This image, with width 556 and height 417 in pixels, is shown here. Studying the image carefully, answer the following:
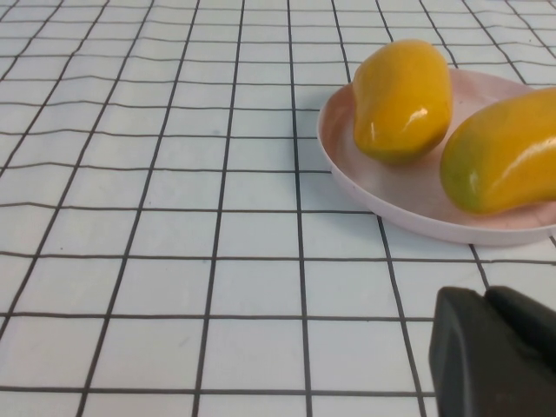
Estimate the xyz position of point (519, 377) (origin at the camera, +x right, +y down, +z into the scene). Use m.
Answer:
(0.037, 0.024, 0.079)

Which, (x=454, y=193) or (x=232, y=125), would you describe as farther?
(x=232, y=125)

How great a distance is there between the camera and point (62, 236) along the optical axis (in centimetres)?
29.4

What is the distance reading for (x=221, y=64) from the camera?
452mm

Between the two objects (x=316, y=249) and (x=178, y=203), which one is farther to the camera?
(x=178, y=203)

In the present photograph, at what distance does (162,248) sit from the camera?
28.8 centimetres

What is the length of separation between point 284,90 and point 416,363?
0.254 m

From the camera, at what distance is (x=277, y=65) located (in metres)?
0.451

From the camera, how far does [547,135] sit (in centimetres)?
26.3

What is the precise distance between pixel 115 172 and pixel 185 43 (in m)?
0.195

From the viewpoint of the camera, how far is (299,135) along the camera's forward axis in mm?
372

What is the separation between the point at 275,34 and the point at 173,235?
0.917 ft

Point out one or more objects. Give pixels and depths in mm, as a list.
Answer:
- redder mango (504,152): 263 mm

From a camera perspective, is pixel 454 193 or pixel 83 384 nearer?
pixel 83 384

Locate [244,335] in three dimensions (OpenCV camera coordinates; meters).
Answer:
(-0.014, 0.056, 0.246)

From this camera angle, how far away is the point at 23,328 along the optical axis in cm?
24.8

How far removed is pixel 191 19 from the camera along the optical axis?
52.4 cm

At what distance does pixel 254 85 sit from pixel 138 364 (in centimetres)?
26.0
